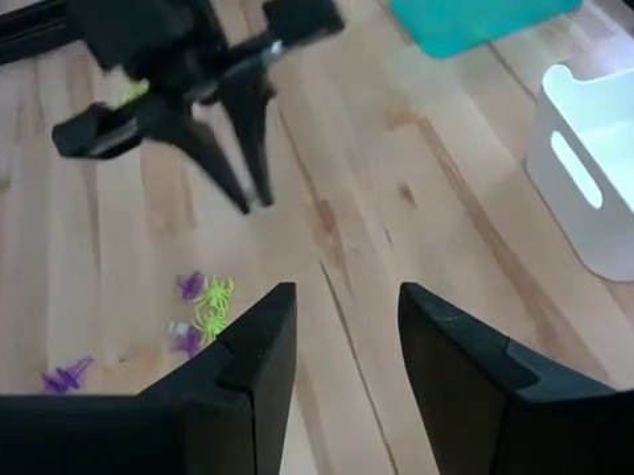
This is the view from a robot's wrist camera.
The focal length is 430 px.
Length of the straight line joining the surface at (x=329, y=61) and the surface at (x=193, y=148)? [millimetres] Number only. 235
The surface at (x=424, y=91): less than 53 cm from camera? yes
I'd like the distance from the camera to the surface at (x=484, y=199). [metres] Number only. 0.330
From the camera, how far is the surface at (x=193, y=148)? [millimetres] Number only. 253
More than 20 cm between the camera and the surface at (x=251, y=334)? no
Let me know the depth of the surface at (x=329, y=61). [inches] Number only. 17.0
